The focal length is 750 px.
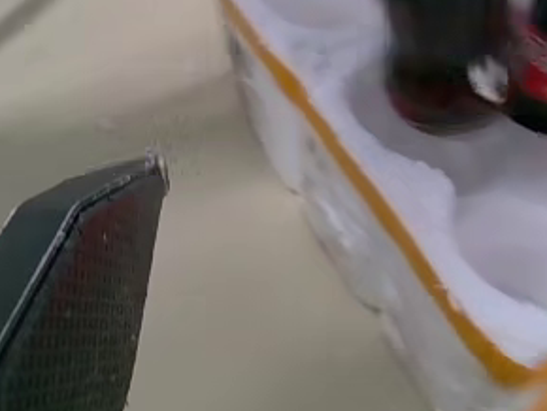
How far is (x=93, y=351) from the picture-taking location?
0.256 feet

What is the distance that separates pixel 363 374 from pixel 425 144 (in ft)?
0.358

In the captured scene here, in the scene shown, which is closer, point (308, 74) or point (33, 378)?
point (33, 378)

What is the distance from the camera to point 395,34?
0.285 metres

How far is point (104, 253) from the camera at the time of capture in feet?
0.266

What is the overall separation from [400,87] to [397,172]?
46mm

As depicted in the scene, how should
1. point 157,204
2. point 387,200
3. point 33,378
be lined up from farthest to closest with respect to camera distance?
point 387,200 → point 157,204 → point 33,378

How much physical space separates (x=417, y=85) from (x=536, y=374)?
12.3 cm

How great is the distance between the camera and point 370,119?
308 mm

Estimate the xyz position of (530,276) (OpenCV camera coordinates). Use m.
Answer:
(0.098, 0.027, 0.279)

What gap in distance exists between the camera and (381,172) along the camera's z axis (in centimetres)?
27.7

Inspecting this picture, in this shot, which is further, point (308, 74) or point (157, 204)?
point (308, 74)

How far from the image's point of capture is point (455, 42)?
0.272 meters

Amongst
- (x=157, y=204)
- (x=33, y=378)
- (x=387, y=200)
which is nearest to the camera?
(x=33, y=378)

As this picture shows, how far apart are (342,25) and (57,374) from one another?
296 mm

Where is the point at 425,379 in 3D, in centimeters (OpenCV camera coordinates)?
(6.2, 7.1, 30.6)

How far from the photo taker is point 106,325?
0.267 feet

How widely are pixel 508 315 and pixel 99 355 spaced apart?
0.186 m

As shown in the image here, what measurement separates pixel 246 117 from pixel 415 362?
19.2cm

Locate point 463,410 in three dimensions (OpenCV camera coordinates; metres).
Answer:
(0.072, 0.077, 0.284)

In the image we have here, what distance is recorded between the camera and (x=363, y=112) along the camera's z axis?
308mm

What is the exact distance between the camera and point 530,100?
319mm
